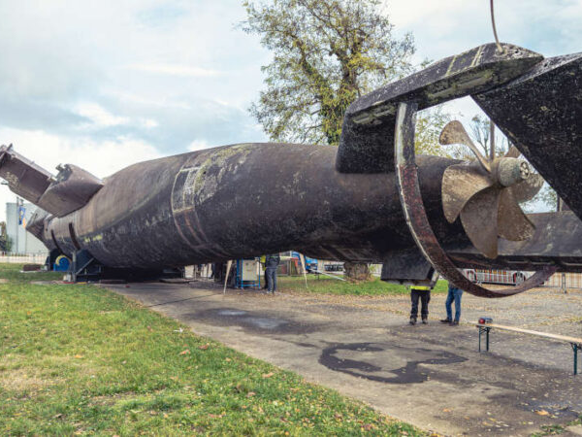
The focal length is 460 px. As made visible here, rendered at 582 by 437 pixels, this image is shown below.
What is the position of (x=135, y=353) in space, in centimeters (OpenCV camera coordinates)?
(-230, 200, 686)

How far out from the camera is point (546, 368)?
6976 millimetres

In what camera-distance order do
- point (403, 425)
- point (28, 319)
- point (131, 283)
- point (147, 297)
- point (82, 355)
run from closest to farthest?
point (403, 425) → point (82, 355) → point (28, 319) → point (147, 297) → point (131, 283)

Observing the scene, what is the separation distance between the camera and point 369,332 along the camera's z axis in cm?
962

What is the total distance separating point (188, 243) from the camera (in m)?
9.00

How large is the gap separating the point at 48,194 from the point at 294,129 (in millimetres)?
11326

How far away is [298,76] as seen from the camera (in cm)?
2115

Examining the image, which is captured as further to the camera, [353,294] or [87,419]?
[353,294]

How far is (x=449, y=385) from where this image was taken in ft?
19.7

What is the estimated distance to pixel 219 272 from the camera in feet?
68.8

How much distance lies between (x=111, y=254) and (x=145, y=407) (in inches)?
338

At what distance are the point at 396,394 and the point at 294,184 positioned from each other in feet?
11.1

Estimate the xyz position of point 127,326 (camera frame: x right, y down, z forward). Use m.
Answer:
(-3.17, 2.10, 8.99)

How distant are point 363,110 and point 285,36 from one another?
1698cm

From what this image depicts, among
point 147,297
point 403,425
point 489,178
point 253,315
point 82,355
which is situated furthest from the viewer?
point 147,297

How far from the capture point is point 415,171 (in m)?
4.77

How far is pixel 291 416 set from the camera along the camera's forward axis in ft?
15.1

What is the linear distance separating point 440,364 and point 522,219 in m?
2.62

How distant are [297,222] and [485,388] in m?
3.52

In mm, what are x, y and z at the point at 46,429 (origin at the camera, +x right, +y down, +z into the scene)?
(-2224, 1917, 4224)

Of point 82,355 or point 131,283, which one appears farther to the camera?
point 131,283

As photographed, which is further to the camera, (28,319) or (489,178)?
(28,319)

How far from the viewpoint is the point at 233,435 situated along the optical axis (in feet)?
13.5
